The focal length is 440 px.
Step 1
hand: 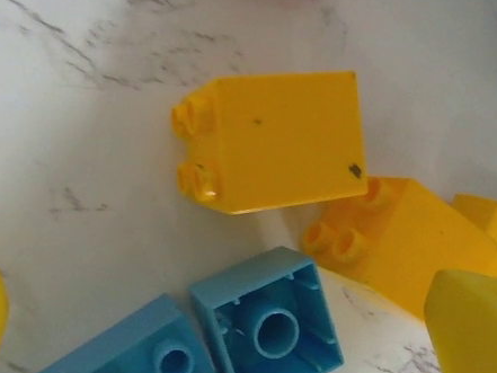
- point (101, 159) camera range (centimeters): 11.9
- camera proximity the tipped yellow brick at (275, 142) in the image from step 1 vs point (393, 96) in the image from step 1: tipped yellow brick at (275, 142) in the image from step 1
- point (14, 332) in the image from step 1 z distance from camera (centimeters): 11.3
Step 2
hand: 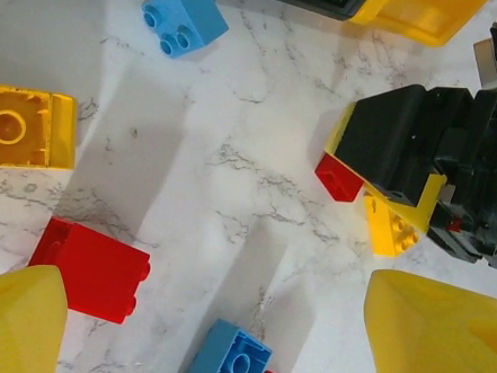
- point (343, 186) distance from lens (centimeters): 30.8
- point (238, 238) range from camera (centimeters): 26.8
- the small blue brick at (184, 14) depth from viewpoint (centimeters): 20.2
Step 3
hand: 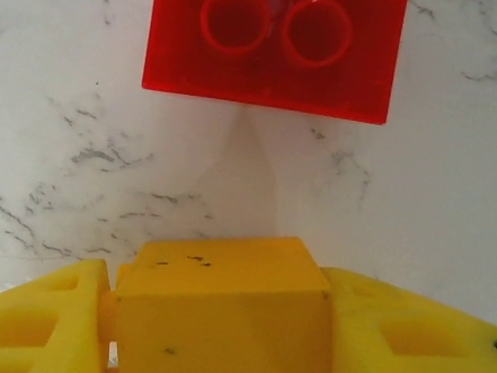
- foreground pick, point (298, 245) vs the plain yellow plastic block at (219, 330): plain yellow plastic block at (219, 330)
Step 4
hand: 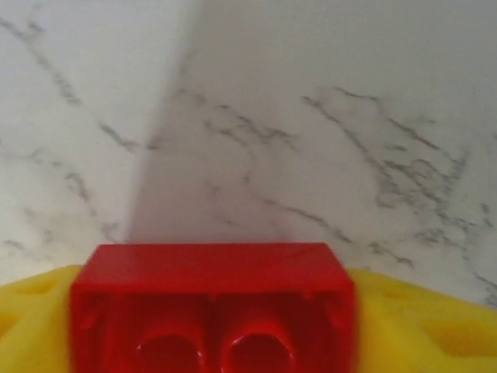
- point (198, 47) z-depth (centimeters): 8.8
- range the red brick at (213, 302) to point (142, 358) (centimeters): 1.6
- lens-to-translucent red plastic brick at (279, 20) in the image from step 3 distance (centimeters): 8.4
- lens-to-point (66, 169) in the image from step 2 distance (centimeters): 19.9
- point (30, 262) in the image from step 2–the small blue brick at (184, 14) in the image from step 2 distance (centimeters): 13.3
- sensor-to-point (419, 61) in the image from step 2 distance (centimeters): 40.0
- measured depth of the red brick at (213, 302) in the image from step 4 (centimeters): 8.3
